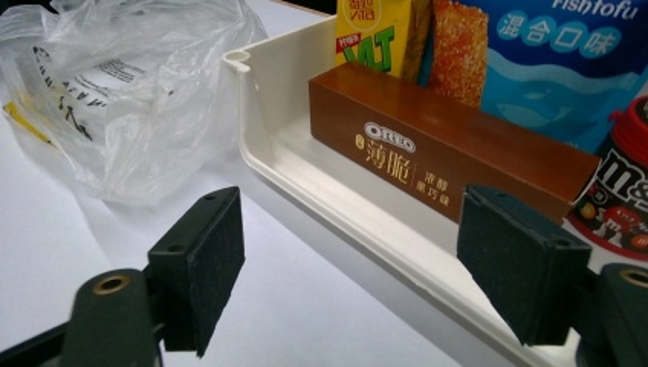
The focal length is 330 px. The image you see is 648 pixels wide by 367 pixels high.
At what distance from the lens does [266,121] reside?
0.279 m

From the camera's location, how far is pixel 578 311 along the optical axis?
6.7 centimetres

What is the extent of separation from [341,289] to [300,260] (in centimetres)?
3.1

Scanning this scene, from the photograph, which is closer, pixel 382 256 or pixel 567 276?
pixel 567 276

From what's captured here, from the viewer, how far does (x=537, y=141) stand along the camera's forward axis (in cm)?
19.6

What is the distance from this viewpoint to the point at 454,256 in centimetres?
20.1

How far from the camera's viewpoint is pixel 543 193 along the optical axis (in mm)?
169

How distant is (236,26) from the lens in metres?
0.273

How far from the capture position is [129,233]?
0.721 ft

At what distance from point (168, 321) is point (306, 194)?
0.467ft

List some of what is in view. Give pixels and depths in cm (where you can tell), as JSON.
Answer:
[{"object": "plastic bag", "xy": [115, 84]}, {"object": "carton", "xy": [378, 29], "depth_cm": 25.2}, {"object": "Oreo box", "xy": [436, 153], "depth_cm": 20.5}, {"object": "tray wall", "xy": [306, 184]}]

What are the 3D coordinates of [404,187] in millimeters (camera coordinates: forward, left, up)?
(238, -58, -3)

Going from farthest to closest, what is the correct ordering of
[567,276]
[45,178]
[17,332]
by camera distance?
[45,178] > [17,332] > [567,276]

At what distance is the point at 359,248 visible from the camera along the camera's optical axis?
204 mm

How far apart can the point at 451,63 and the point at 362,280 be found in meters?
0.163

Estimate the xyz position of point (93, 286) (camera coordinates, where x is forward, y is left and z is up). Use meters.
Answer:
(0.062, 0.043, -0.019)

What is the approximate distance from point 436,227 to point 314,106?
0.131 m

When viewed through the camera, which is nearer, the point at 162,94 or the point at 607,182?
the point at 607,182
